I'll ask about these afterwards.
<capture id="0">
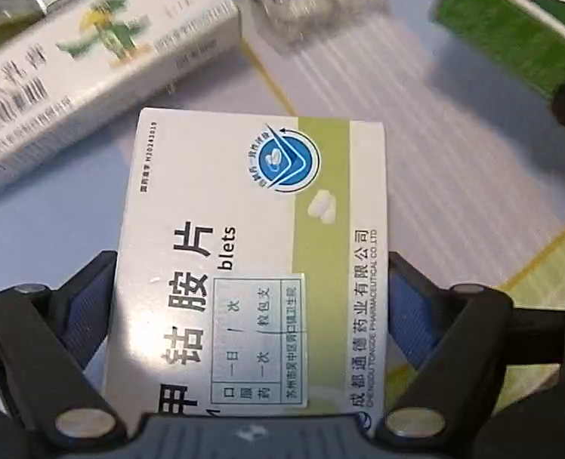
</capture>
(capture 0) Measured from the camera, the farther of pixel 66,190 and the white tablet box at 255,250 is pixel 66,190.
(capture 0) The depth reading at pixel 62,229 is 20.5 cm.
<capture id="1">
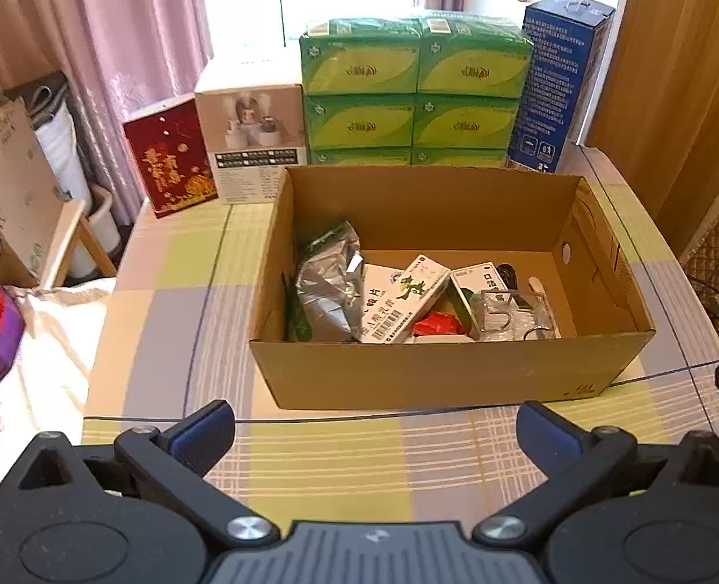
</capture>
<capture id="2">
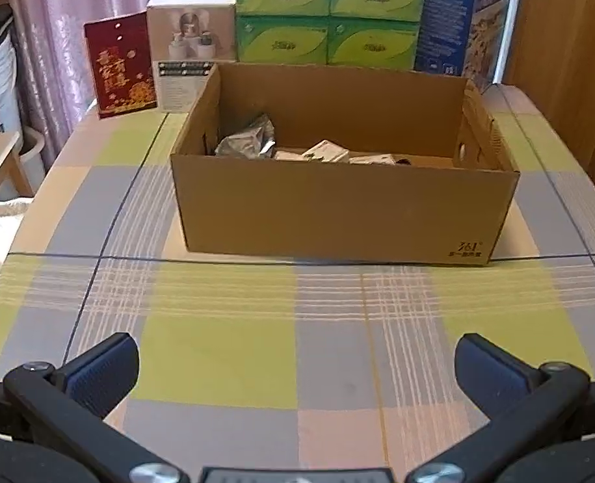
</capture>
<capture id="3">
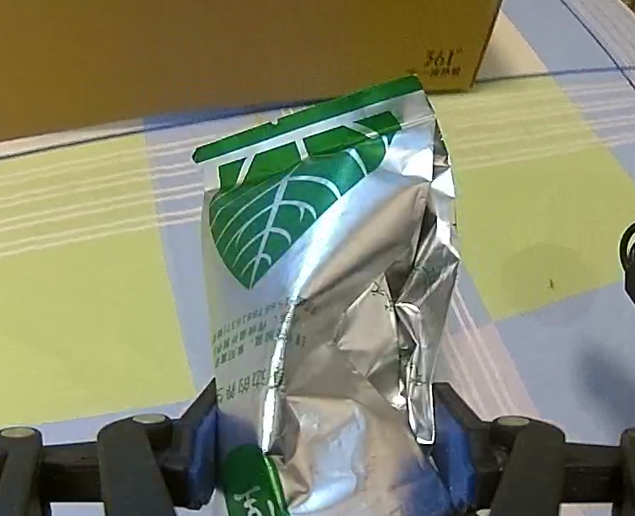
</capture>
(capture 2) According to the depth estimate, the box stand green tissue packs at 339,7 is 60.5 cm from the camera.
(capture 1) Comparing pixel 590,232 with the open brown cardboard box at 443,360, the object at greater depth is pixel 590,232.
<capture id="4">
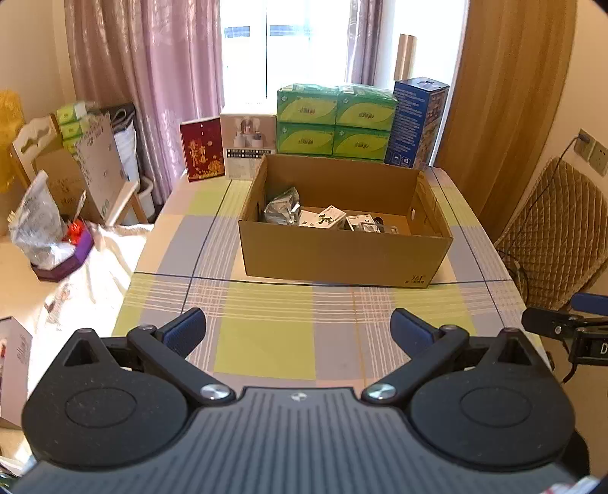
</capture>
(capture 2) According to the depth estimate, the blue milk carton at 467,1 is 58.7 cm from the camera.
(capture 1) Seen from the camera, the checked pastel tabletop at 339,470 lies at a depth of 36.2 cm.
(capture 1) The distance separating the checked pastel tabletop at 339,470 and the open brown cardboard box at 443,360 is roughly 14.2 cm.
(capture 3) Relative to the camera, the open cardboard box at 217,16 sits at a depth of 28.7 cm.
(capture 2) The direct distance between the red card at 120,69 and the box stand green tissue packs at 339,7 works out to 32.6 cm.
